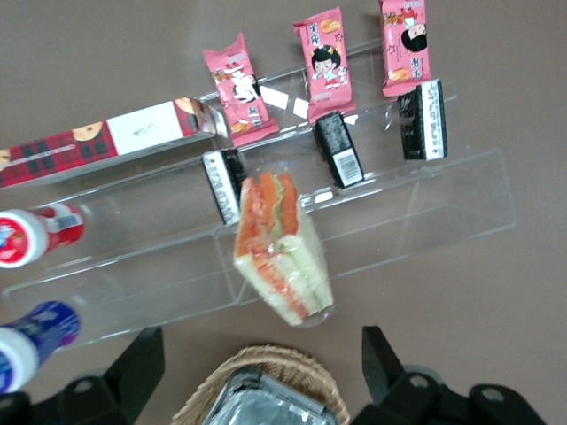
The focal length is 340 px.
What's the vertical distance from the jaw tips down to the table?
Approx. 13.1 inches
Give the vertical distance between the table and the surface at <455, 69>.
Approx. 0.0 inches
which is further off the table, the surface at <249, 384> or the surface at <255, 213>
The surface at <255, 213>
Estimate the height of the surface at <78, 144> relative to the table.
Approx. 4.4 inches
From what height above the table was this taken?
Approx. 18.8 inches
